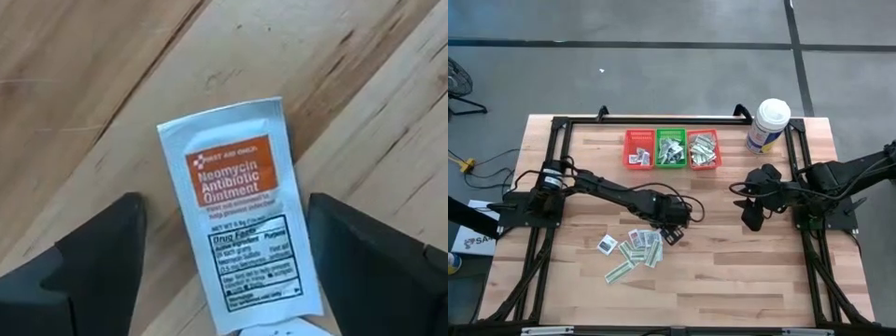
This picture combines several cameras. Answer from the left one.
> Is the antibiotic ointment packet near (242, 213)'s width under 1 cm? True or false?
false
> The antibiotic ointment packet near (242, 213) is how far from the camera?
9.0 cm
